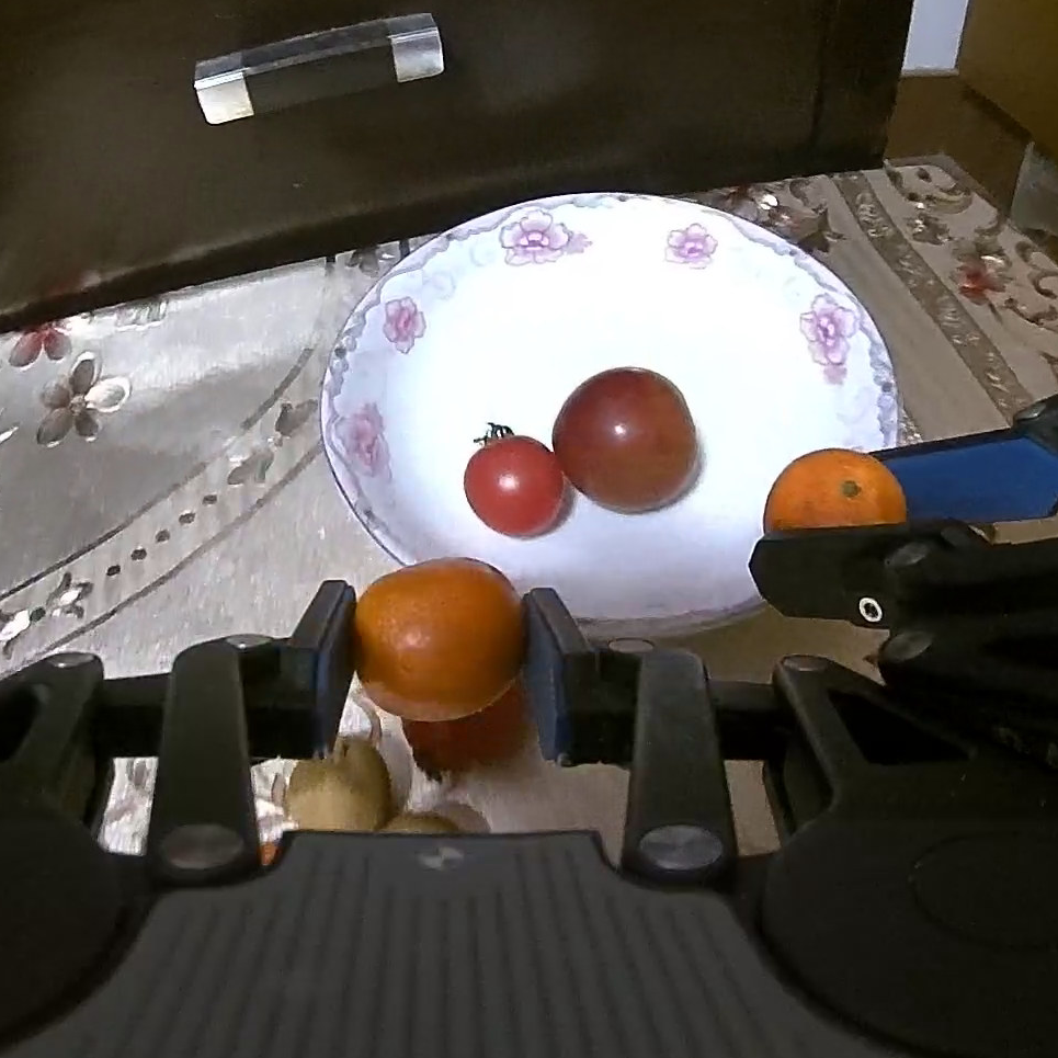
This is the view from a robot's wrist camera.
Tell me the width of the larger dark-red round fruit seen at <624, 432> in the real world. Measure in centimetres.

3.9 cm

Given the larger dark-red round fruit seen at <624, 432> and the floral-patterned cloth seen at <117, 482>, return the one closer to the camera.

The larger dark-red round fruit

